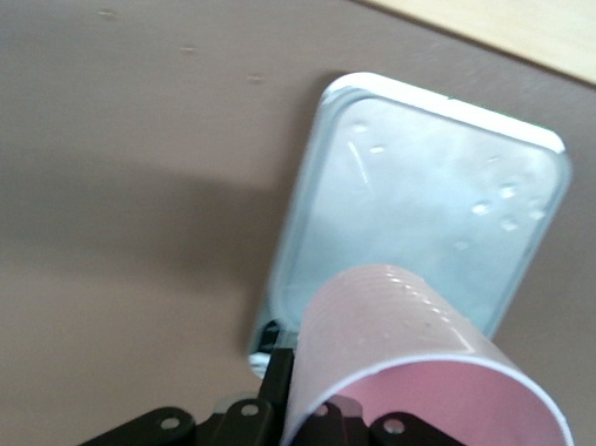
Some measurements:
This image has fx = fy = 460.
Could you estimate how far the scale at column 416, row 216 is from the camera?

approx. 244mm

How far is the spot at pixel column 81, row 22 from me, looking through this camera?

approx. 242mm

The spot at pixel column 218, row 184 — depth?

approx. 277mm

distance from camera to the spot at pixel column 593, row 59?

approx. 252mm

the spot at pixel column 51, row 132 further than 580mm from cam
True or false?

false

